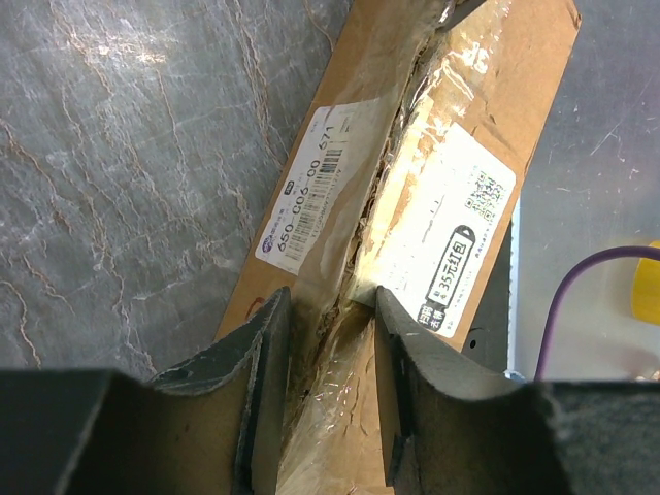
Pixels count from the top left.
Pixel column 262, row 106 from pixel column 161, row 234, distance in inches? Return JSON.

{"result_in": 2.8}

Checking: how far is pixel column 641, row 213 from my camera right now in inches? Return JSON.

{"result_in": 16.4}

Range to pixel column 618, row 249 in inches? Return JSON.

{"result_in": 9.5}

